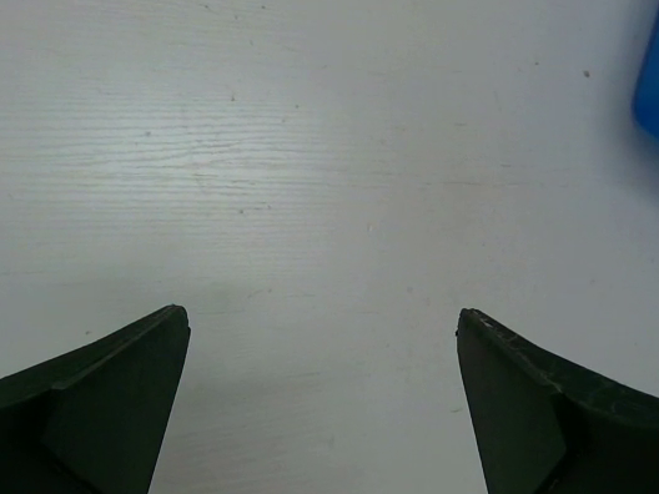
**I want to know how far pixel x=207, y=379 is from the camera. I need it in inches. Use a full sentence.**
Looking through the camera, pixel x=207, y=379 is about 12.0 in away.

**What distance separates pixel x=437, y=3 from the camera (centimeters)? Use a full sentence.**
The camera sees pixel x=437, y=3 at a depth of 37.5 cm.

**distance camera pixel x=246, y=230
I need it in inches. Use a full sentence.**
Pixel x=246, y=230 lies at roughly 12.5 in from the camera.

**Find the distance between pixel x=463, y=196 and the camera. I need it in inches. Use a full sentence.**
The distance from the camera to pixel x=463, y=196 is 14.8 in.

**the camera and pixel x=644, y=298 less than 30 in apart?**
Yes

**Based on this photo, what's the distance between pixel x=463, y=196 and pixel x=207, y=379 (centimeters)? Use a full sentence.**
In the real scene, pixel x=463, y=196 and pixel x=207, y=379 are separated by 22.8 cm, point to point.

